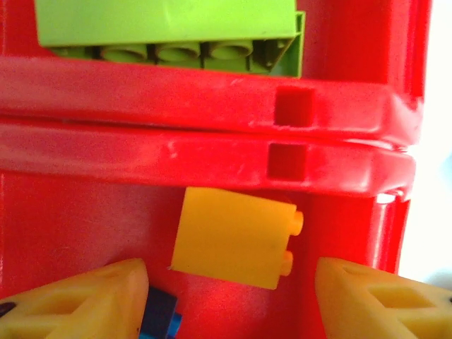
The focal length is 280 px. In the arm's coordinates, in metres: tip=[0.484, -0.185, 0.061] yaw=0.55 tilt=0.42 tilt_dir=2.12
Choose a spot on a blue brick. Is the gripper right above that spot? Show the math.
Blue brick: at (161, 316)
Where the gripper would land: (230, 272)
Offset right in the image ≈ -0.029 m
Offset up in the image ≈ -0.029 m
Image right, in the arm's axes = (cos(yaw), sin(yaw)) = (cos(0.55), sin(0.55)) = (0.853, 0.523)
Image up, in the arm's axes = (-sin(yaw), cos(yaw)) = (-0.523, 0.853)
Move = offset right × image right + offset up × image up = -0.029 × (0.853, 0.523) + (-0.029) × (-0.523, 0.853) = (-0.010, -0.040) m
Target = tip + move = (0.484, -0.185) + (-0.010, -0.040) = (0.474, -0.225) m
Distance to move = √((-0.010)² + (-0.040)²) = 0.041 m
Lined up (within 0.02 m)? 0.041 ≥ 0.02, so no
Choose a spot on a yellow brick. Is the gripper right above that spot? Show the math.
Yellow brick: at (236, 236)
Where the gripper would land: (230, 272)
Offset right in the image ≈ 0.002 m
Offset up in the image ≈ 0.014 m
Image right, in the arm's axes = (cos(yaw), sin(yaw)) = (cos(0.55), sin(0.55)) = (0.853, 0.523)
Image up, in the arm's axes = (-sin(yaw), cos(yaw)) = (-0.523, 0.853)
Move = offset right × image right + offset up × image up = 0.002 × (0.853, 0.523) + 0.014 × (-0.523, 0.853) = (-0.006, 0.013) m
Target = tip + move = (0.484, -0.185) + (-0.006, 0.013) = (0.478, -0.172) m
Distance to move = √((-0.006)² + 0.013²) = 0.014 m
Lined up (within 0.02 m)? 0.014 < 0.02, so yes
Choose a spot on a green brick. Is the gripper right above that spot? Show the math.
Green brick: at (170, 29)
Where the gripper would land: (230, 272)
Offset right in the image ≈ -0.014 m
Offset up in the image ≈ 0.069 m
Image right, in the arm's axes = (cos(yaw), sin(yaw)) = (cos(0.55), sin(0.55)) = (0.853, 0.523)
Image up, in the arm's axes = (-sin(yaw), cos(yaw)) = (-0.523, 0.853)
Move = offset right × image right + offset up × image up = -0.014 × (0.853, 0.523) + 0.069 × (-0.523, 0.853) = (-0.048, 0.052) m
Target = tip + move = (0.484, -0.185) + (-0.048, 0.052) = (0.436, -0.133) m
Distance to move = √((-0.048)² + 0.052²) = 0.071 m
Lined up (within 0.02 m)? 0.071 ≥ 0.02, so no
